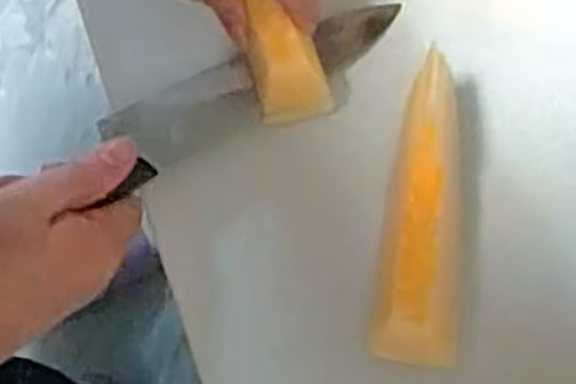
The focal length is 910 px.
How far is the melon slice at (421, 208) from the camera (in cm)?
40.9
